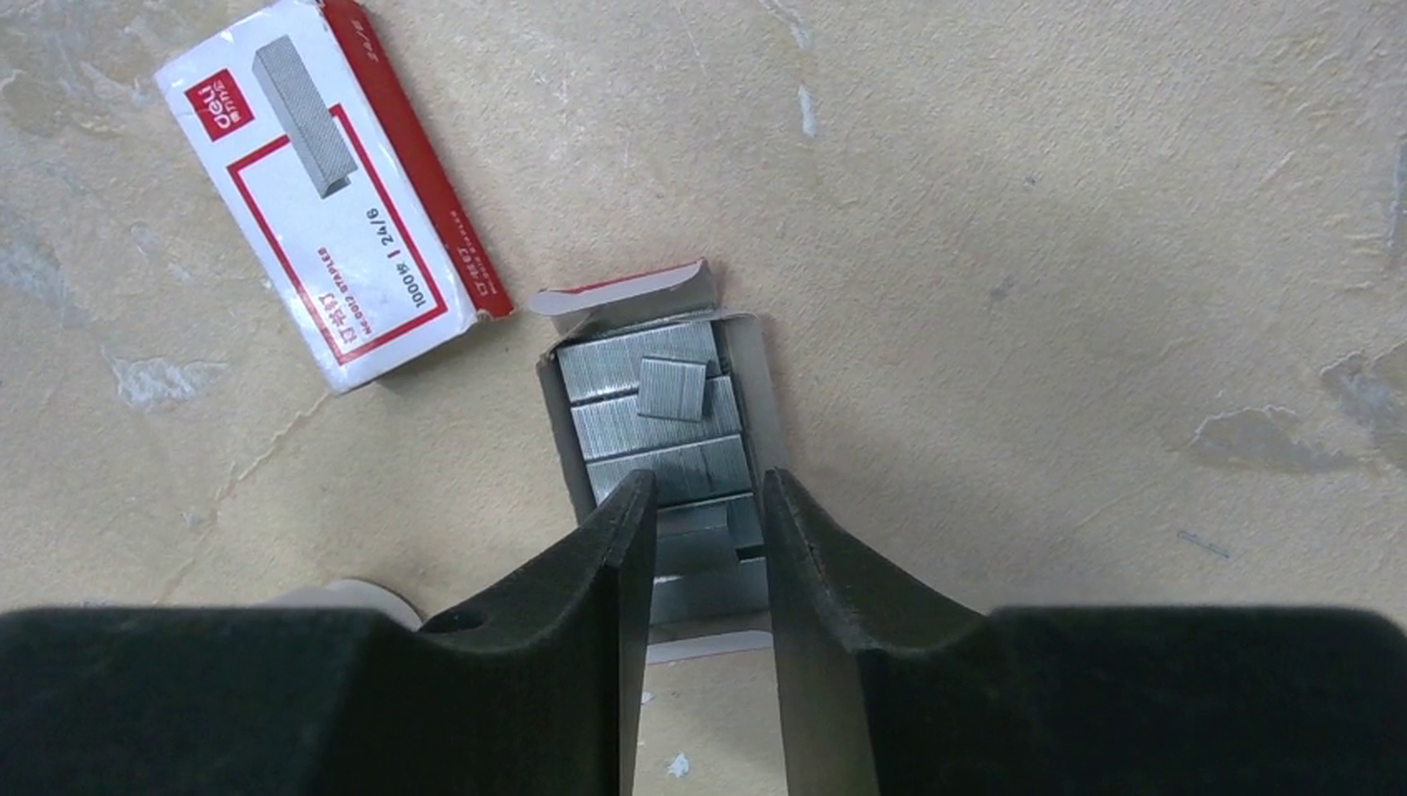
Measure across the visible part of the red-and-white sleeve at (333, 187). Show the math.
Actual size: about 4.1 cm
Edge pixels: (242, 234), (428, 139)
Size in the image = sqrt((428 - 242)^2 + (234 - 139)^2) = 209 px
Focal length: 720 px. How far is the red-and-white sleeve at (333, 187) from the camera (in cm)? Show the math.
Distance = focal length * actual size / size in the image = 720 * 4.1 / 209 = 14.1 cm
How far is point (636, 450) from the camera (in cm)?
15.1
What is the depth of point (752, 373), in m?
0.152
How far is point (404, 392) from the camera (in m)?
0.163
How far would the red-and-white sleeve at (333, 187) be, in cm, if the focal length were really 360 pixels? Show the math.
Distance = focal length * actual size / size in the image = 360 * 4.1 / 209 = 7.1 cm
